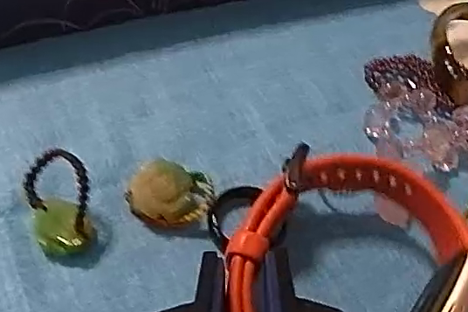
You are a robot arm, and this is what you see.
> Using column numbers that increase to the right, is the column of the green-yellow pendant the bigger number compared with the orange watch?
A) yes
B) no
B)
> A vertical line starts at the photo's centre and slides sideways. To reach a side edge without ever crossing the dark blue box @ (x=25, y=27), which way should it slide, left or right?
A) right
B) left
A)
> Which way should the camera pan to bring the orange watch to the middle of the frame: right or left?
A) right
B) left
A)
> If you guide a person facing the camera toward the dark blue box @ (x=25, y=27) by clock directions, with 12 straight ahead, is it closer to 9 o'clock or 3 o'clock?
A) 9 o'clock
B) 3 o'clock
B)
